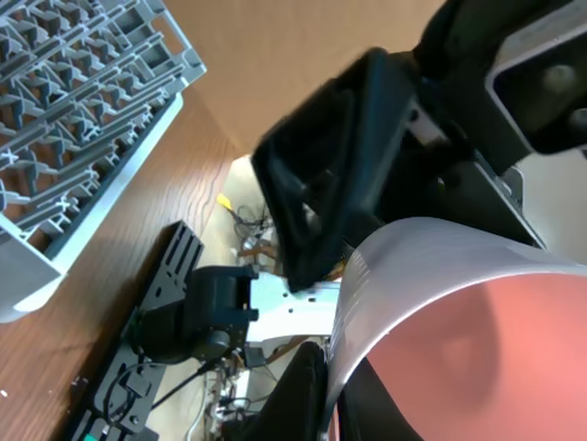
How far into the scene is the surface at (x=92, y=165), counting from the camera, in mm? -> 520 mm from the camera.
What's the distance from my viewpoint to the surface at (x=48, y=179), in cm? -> The depth is 45.8 cm.
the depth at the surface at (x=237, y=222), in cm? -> 265.5 cm from the camera.
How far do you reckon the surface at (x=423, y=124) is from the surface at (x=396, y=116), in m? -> roughly 0.040 m
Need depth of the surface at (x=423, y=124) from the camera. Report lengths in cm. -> Approximately 15.4 cm.
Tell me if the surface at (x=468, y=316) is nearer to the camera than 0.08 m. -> Nope
